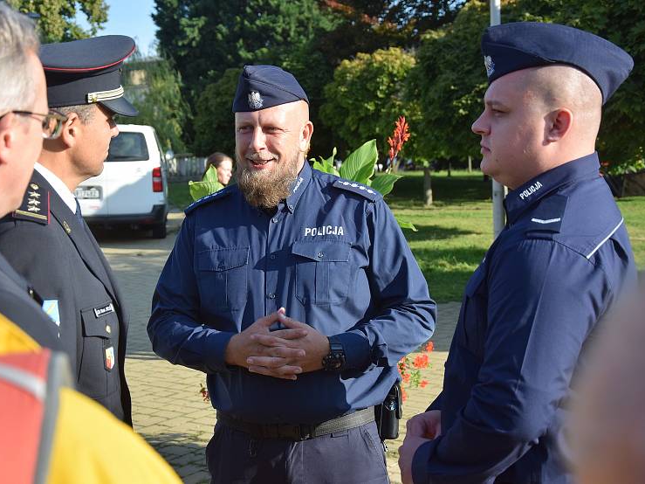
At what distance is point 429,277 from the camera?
12811 mm

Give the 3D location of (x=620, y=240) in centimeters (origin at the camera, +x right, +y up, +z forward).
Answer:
(91, 0, 236)

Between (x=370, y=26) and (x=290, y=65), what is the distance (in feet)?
13.9

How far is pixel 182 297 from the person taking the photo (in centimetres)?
340

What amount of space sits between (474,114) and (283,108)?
15.1 m

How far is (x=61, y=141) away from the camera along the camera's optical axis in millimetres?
2994

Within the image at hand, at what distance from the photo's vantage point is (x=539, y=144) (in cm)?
245

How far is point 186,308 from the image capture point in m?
3.37

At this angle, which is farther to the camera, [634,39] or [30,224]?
[634,39]

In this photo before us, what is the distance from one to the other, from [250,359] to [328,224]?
73 cm

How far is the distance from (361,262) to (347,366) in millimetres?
492

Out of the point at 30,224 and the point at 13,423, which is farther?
the point at 30,224

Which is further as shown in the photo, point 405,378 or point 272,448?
point 405,378

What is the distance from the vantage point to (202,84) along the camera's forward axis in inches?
2109

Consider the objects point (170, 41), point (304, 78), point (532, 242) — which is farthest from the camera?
point (170, 41)

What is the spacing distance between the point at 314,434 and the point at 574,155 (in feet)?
4.94

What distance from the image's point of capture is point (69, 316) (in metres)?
2.60

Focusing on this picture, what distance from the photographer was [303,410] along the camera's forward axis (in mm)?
3060

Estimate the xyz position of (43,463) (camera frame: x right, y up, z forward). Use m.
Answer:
(-0.33, -0.26, 0.91)

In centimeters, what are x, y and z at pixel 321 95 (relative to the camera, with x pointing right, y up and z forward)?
(-4, 656, 3444)

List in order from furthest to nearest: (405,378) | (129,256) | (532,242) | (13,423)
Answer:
(129,256)
(405,378)
(532,242)
(13,423)

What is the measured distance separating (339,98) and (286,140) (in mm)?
27104

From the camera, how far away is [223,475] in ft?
10.5
